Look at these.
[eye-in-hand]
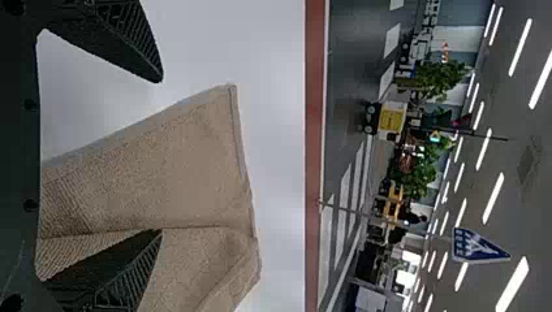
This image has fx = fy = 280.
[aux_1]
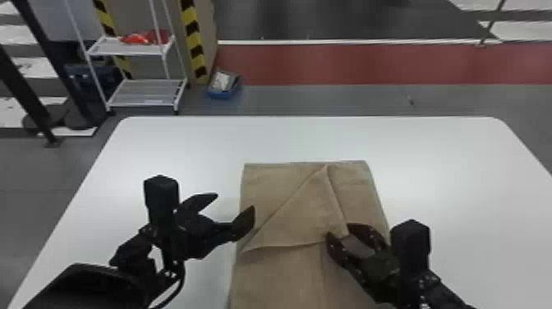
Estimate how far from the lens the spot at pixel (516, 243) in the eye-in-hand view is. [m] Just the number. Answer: 4.3
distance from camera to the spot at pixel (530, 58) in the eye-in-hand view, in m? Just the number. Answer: 5.7
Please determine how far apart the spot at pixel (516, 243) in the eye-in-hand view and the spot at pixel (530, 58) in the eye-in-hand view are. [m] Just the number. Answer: 3.9
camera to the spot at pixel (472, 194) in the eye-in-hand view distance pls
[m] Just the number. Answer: 7.6
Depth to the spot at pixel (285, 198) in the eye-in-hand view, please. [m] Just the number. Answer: 0.6
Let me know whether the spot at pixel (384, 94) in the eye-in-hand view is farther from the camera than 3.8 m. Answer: yes
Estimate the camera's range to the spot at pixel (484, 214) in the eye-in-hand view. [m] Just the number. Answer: 6.2
